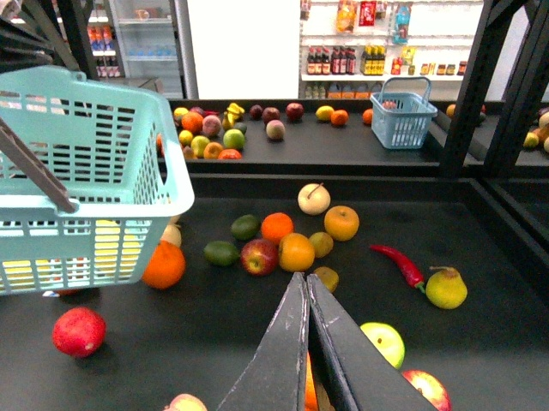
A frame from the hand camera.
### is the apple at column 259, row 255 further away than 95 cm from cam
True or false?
false

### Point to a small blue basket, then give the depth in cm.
column 402, row 116, 134.8 cm

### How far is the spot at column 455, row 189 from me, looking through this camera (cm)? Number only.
100.0

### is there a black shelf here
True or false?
true

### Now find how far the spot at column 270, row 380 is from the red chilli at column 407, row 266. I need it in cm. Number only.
74.3

